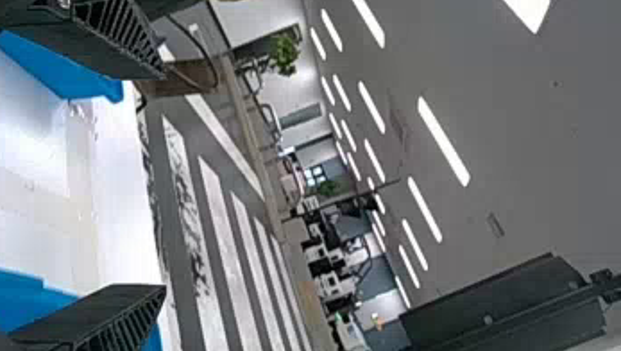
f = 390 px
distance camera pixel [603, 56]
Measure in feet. 6.8 feet
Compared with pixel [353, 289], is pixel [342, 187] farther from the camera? Nope
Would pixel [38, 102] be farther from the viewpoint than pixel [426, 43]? Nope
